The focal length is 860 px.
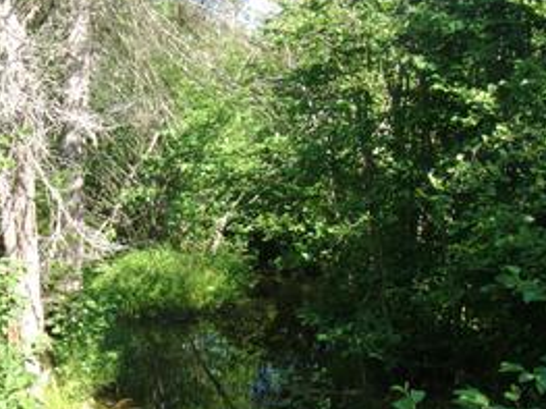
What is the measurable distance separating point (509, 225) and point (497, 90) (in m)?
1.56

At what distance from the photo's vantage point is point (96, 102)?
11.7 meters

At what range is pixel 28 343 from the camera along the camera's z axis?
8.21 m

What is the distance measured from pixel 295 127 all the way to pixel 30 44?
9.58ft

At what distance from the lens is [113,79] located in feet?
38.7

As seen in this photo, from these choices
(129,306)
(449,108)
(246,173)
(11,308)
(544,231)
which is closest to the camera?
(544,231)

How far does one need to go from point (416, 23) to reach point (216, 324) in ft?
27.1

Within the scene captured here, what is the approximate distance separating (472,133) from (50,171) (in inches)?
189

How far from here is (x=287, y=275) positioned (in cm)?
1798

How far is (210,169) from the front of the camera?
572 inches

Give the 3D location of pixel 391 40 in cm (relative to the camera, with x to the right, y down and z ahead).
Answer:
(106, -147, 816)

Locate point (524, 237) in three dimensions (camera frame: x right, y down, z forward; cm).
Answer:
(155, 22, 547)

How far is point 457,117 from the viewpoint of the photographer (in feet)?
23.3

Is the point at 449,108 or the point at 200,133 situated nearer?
the point at 449,108

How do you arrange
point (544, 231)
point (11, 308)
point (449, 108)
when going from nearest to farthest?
1. point (544, 231)
2. point (11, 308)
3. point (449, 108)

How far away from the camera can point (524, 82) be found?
6828mm

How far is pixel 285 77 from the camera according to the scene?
8.97 m

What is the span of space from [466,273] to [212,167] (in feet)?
24.8

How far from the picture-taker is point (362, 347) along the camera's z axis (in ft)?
26.8

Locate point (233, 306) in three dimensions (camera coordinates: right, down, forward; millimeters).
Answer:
(-735, 1888, 15824)

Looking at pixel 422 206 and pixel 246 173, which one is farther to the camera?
pixel 246 173

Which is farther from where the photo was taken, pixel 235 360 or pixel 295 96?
pixel 235 360

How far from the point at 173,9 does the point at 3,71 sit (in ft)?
14.5
